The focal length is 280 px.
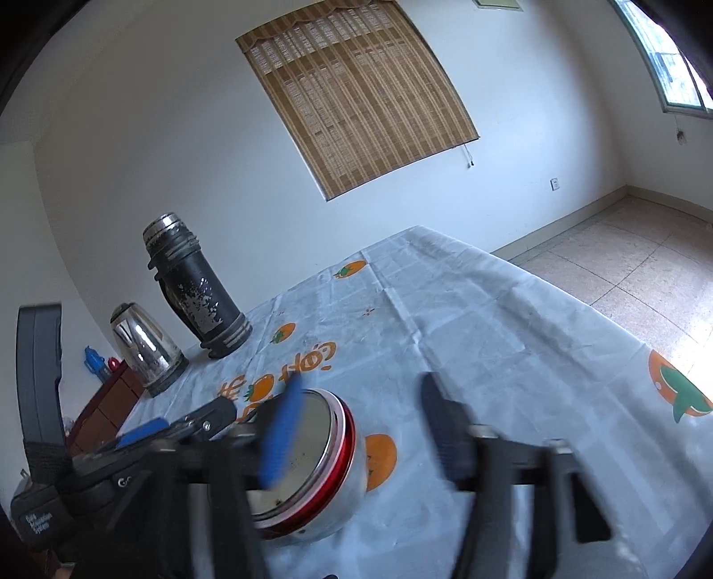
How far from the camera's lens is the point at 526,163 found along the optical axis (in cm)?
161.4

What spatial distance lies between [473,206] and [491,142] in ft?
1.744

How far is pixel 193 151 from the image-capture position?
1405mm

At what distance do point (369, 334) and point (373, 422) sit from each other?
0.472 ft

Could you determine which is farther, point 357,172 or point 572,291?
point 357,172

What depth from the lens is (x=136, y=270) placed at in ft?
5.517

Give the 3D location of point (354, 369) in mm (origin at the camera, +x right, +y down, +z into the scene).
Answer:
(-6, 72, 309)

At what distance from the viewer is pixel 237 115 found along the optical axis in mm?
1356

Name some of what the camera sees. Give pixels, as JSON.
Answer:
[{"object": "red band", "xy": [349, 442]}]

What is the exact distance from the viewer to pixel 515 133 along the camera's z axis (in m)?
1.520

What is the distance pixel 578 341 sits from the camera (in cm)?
17.9

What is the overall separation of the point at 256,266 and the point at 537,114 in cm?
252.3

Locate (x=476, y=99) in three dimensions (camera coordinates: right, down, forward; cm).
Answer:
(84.4, -149.0, 141.9)

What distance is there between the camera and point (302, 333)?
45.6 centimetres

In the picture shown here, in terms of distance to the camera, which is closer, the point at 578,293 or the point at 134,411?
the point at 134,411

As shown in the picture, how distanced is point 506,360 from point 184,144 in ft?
7.017

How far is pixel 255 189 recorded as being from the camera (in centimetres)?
158.3

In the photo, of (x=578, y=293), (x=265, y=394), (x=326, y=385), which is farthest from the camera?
(x=578, y=293)
